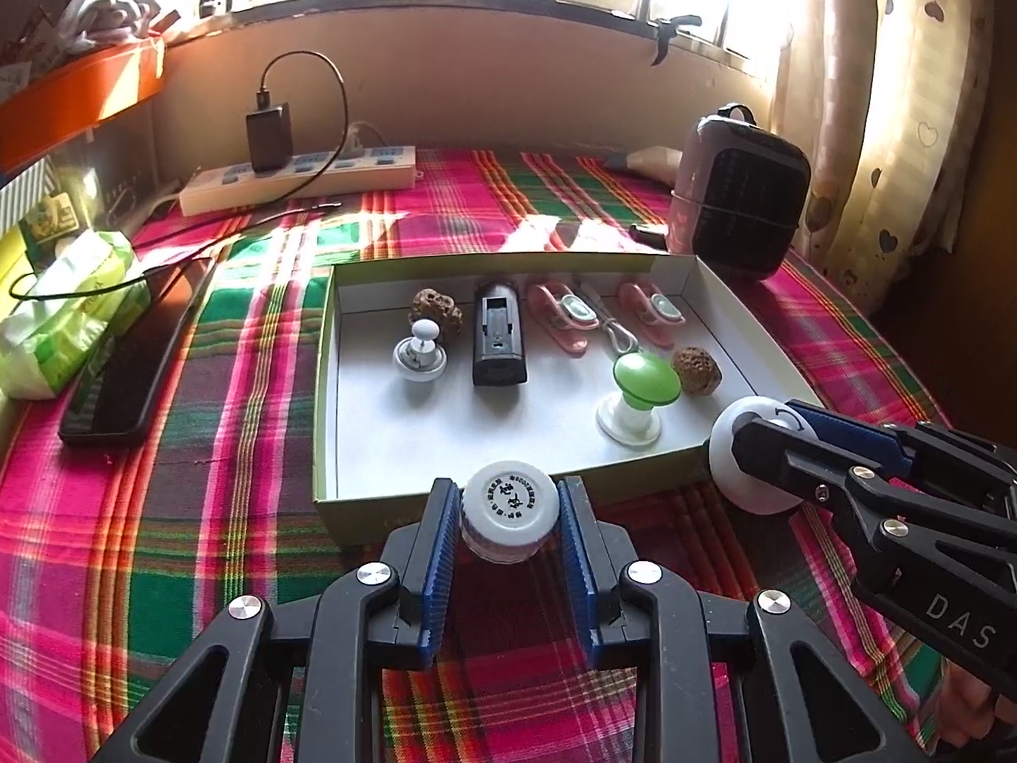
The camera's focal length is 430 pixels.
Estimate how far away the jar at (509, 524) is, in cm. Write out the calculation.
Real size ~ 2.9 cm
Edge pixels: (508, 564), (512, 460)
Size in pixels = sqrt((512 - 508)**2 + (564 - 460)**2) = 104 px
Depth = focal length * real size / size in pixels = 430 * 2.9 / 104 = 12.0 cm
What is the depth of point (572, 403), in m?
0.214
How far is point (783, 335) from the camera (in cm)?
29.0
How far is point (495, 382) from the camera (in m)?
0.214
